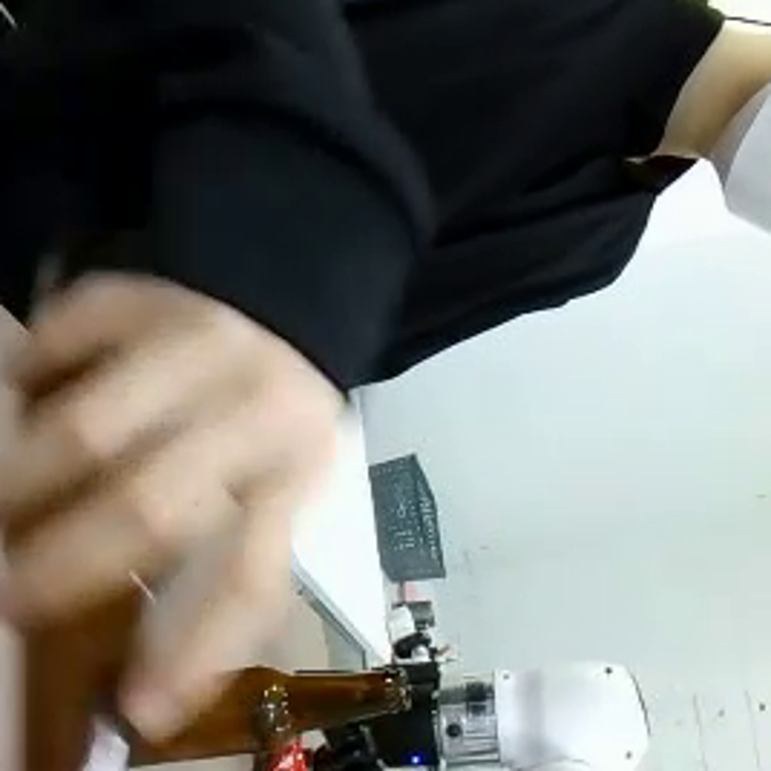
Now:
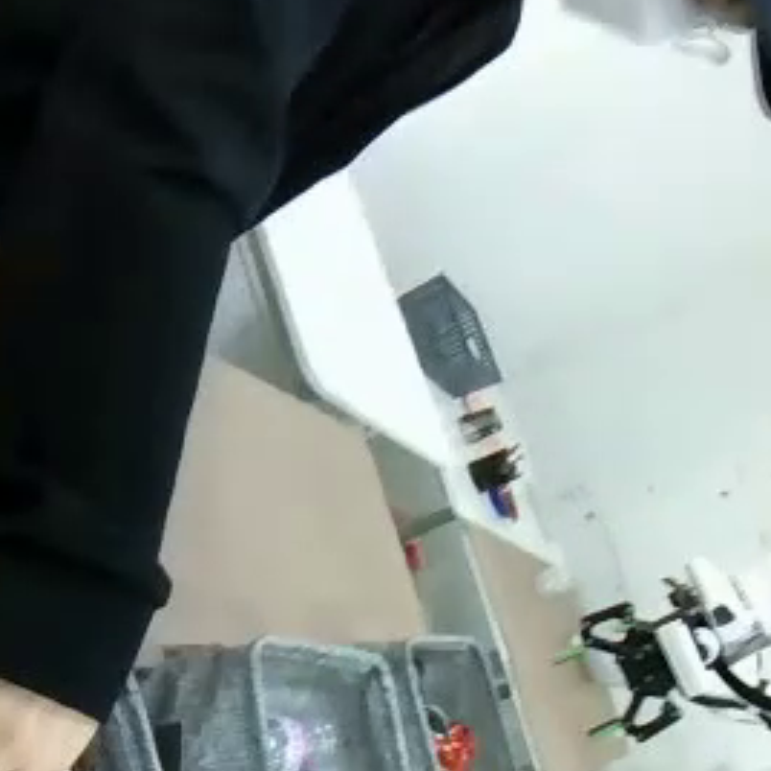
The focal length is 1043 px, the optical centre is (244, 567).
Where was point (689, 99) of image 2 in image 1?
[695, 334]
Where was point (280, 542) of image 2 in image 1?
hidden
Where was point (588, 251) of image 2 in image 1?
[549, 461]
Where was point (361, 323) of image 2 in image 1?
[337, 494]
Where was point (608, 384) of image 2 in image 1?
[533, 596]
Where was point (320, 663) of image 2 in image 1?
out of view
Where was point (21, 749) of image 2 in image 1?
out of view
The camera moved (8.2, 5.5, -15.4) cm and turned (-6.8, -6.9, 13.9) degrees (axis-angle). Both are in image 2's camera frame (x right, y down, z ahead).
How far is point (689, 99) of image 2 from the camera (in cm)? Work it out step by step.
In image 1: (695, 334)
Lens distortion: too large to triangulate
Depth by eye ≈ 264.0 cm
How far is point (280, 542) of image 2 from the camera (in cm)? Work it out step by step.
In image 1: hidden, so can't triangulate
Depth by eye ≈ 105.0 cm
